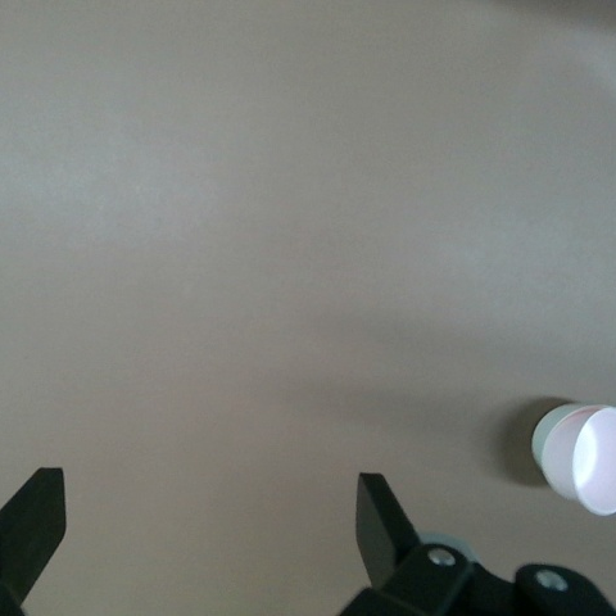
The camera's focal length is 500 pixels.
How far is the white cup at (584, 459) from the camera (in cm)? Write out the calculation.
Physical size ≈ 11.7 cm
Edge pixels: (566, 497), (611, 407)
Apparent size = √((611 - 566)² + (497 - 407)²) = 101 px
Distance = focal length · physical size / apparent size = 500 · 11.7 / 101 = 57.9 cm
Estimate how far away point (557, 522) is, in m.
0.638
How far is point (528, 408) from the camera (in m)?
0.623
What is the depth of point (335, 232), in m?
0.602
